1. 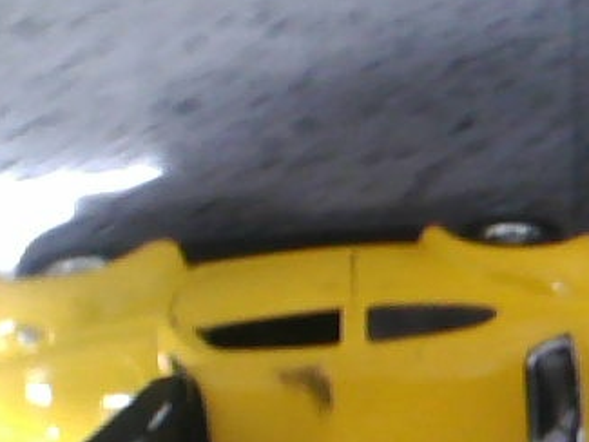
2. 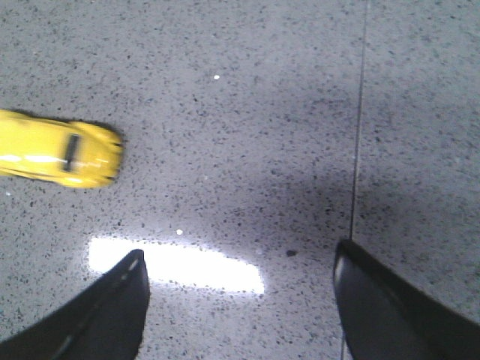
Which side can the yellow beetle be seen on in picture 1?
right
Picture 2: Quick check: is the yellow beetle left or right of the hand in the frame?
left
